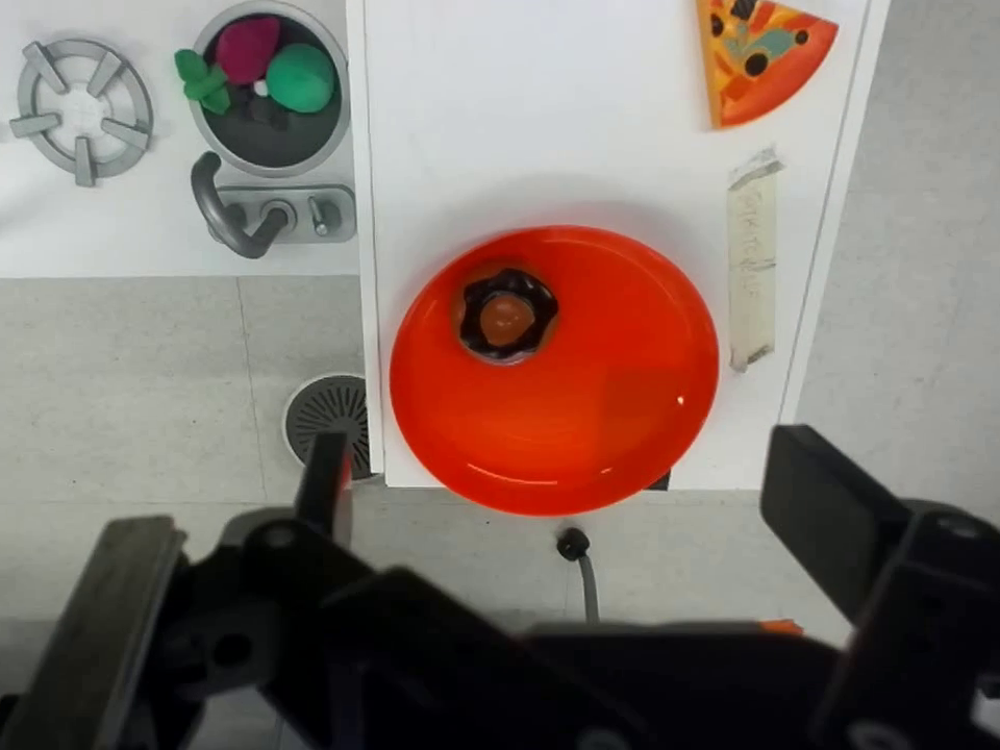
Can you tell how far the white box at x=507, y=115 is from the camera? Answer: Its depth is about 39.5 cm.
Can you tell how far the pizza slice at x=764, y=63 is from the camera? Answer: Its depth is about 36.4 cm.
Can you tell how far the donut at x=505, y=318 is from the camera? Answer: Its depth is about 41.9 cm.
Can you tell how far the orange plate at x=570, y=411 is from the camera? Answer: Its depth is about 46.4 cm.
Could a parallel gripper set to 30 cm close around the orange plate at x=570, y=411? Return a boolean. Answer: True
